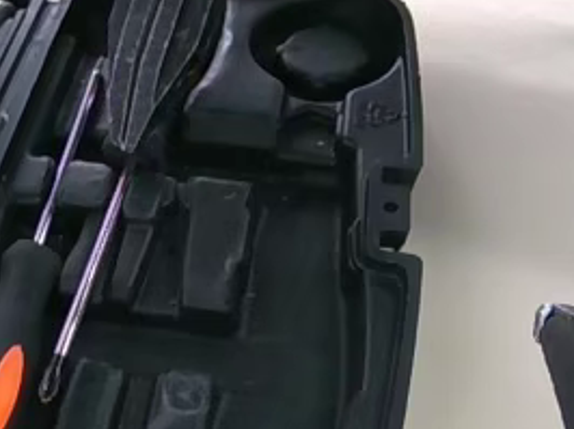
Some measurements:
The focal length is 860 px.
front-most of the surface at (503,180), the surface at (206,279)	the surface at (206,279)
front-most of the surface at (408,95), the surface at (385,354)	the surface at (385,354)
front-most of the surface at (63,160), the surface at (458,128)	the surface at (63,160)
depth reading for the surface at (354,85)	13 inches
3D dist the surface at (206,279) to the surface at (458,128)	5 inches
